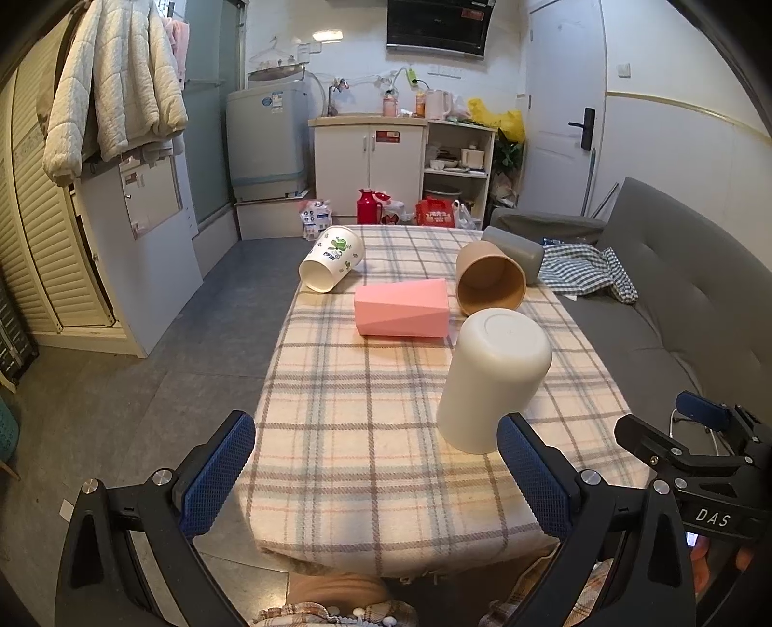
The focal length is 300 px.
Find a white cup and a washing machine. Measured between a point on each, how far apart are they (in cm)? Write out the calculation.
White cup: at (338, 249), depth ≈ 38.8 cm
Washing machine: at (266, 116), depth ≈ 138.2 cm
Difference across the image ≈ 135.0 cm
Depth difference = 138.2 - 38.8 = 99.4 cm
Straight-line distance = √(difference across the image² + depth difference²) = √(135.0² + 99.4²) = 167.6 cm
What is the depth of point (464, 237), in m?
0.578
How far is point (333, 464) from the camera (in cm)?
21.5
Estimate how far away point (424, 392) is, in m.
0.273
